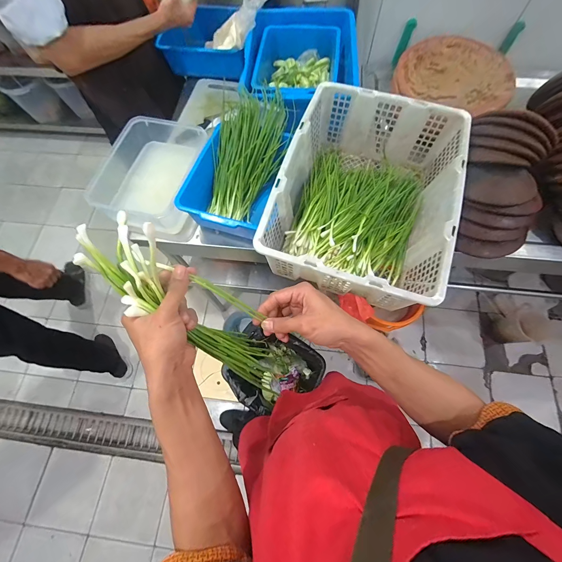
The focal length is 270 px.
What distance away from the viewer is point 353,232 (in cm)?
60.0

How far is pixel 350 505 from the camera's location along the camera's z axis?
0.790ft

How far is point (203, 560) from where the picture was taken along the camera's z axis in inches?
10.93

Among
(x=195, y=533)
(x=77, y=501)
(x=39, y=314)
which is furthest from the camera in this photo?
(x=39, y=314)

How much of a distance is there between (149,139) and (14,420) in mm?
1685

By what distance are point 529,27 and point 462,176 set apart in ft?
4.080

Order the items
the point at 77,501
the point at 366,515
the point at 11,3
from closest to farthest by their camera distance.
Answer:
the point at 366,515 → the point at 11,3 → the point at 77,501

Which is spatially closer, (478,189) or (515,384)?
(478,189)

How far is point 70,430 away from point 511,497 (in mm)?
1829

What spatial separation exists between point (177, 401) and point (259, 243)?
29.4 centimetres

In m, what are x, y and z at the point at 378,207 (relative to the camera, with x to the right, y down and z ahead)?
(0.221, -0.165, 0.599)

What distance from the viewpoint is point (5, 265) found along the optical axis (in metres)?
0.761

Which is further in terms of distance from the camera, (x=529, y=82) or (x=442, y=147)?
(x=529, y=82)

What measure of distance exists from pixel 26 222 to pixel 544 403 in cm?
308.0

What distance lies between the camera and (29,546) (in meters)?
1.183

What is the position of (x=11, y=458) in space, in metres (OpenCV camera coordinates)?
(-1.304, 0.859, 1.285)

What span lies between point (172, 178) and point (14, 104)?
6.291ft

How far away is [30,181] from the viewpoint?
5.610ft

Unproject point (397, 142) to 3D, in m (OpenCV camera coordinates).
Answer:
(0.308, -0.365, 0.700)

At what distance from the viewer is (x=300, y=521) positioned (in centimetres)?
23.1

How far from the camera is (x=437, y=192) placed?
1.942 ft

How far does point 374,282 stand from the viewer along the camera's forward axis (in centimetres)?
46.5

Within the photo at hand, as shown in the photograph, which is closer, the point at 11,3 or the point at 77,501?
the point at 11,3
